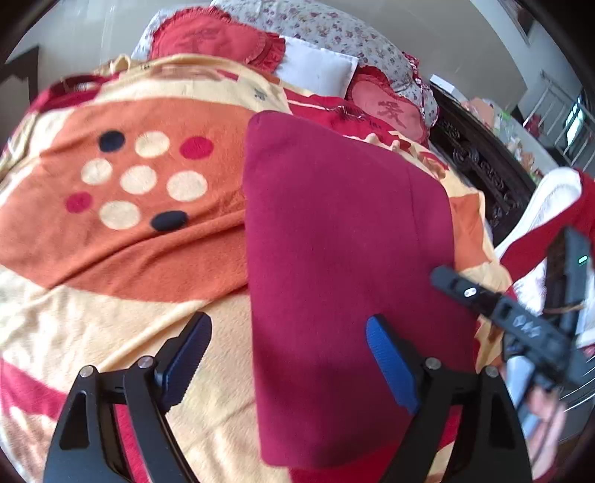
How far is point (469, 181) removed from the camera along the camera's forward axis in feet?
2.88

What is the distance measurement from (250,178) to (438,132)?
1.34m

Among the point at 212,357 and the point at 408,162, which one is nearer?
the point at 212,357

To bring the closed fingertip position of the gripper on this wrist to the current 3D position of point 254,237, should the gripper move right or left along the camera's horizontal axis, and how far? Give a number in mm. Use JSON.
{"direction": "left", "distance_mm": 20}

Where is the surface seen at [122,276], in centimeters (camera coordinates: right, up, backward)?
(-12.2, -1.7, -13.6)

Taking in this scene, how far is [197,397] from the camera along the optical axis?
0.379 ft

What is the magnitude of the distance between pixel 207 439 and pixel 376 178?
0.733 ft

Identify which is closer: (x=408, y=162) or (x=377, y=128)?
(x=408, y=162)

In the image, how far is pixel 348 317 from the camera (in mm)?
129

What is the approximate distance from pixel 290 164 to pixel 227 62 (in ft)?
1.16

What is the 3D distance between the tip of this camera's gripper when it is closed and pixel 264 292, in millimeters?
18

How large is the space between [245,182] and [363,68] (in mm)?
861

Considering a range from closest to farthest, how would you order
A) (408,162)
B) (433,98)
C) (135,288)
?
(135,288)
(408,162)
(433,98)

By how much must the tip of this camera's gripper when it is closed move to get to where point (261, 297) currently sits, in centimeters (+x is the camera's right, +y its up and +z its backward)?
(-1.5, 0.9, -0.1)

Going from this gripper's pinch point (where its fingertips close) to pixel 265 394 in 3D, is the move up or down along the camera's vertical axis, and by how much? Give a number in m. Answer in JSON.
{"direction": "down", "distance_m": 0.048}

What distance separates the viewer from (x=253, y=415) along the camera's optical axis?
121 millimetres

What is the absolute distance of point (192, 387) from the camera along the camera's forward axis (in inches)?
4.67

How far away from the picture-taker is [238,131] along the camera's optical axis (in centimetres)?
20.7

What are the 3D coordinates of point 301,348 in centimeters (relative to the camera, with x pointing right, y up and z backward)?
(0.8, -5.3, -12.0)

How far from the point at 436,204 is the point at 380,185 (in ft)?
0.23

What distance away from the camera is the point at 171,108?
0.19 m

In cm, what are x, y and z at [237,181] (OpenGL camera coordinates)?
(-4.5, 6.6, -19.8)

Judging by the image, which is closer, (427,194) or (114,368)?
(114,368)

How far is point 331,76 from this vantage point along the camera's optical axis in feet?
1.83

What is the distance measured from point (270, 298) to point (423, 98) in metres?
1.17

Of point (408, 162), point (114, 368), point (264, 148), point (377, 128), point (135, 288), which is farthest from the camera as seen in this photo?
point (377, 128)

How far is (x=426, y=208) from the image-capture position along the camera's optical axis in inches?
6.79
